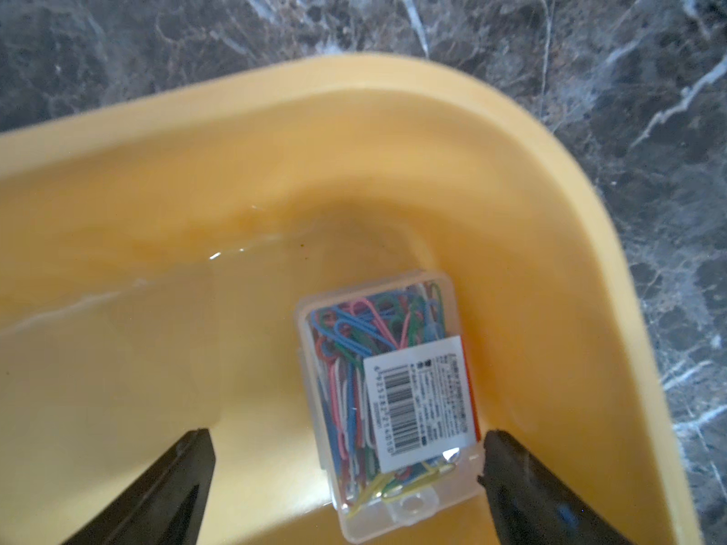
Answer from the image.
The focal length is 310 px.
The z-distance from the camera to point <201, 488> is 8.6 centimeters.
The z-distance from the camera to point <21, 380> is 9.3 centimeters.
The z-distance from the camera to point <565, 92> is 13.4 centimeters.
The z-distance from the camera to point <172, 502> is 7.2 centimeters.
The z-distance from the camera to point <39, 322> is 9.3 centimeters.
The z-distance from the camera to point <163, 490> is 6.8 centimeters.
